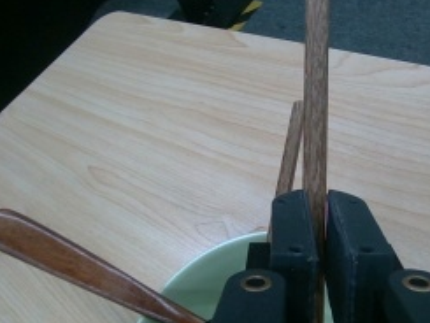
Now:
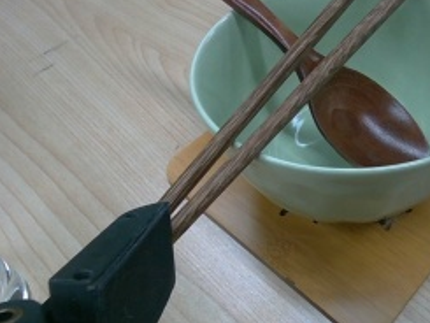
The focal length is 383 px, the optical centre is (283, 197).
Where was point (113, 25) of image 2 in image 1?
[46, 220]
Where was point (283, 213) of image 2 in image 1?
out of view
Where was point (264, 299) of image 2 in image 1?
out of view
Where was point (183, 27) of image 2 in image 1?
[116, 212]
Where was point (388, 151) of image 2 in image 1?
out of view
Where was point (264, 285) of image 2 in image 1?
out of view
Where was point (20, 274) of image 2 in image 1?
out of view
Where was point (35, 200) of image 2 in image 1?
out of view
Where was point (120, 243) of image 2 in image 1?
on the gripper
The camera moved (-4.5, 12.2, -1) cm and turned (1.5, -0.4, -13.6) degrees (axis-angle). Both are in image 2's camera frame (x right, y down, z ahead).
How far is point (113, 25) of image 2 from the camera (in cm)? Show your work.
Match in image 1: (46, 220)
Lens distortion: small
With the camera's turn undone = (46, 220) rotated by (-1.5, 0.4, 13.6) degrees = (50, 174)
Disparity in y = 174 - 25 = 149 px
Pixels from centre = 174 - 197 = -23 px
Depth = (focal length * move down - pixels from centre * move ahead) / disparity = (383 * 12.2 - (-23) * (-1)) / 149 = (4672.6 - 23) / 149 = 4649.6 / 149 = 31.2 cm
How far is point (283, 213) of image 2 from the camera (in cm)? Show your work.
Match in image 1: out of view, so can't triangulate
Depth by eye ~ 18.2 cm
